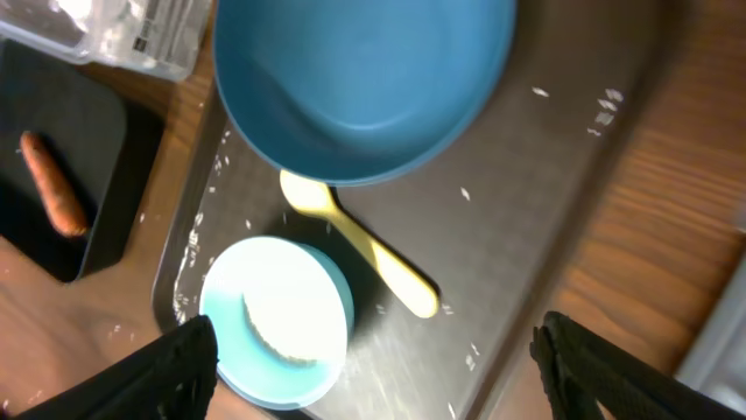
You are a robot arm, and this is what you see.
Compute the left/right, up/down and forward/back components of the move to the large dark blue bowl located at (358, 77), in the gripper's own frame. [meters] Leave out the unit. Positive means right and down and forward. [-0.010, -0.042, 0.229]
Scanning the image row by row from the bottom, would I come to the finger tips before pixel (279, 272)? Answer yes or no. Yes
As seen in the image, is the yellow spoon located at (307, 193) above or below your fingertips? Above
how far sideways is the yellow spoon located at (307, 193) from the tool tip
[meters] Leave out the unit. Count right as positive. -0.050
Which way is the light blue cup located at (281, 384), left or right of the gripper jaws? left
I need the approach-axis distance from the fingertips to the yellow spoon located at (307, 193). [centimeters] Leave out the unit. 20.2
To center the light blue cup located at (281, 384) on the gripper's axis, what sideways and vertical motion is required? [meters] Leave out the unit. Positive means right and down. [-0.067, 0.169]
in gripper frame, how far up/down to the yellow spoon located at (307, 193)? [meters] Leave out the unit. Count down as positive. 0.041
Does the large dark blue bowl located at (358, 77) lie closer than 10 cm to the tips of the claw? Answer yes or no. No
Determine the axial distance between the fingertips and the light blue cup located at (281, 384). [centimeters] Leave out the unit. 13.2
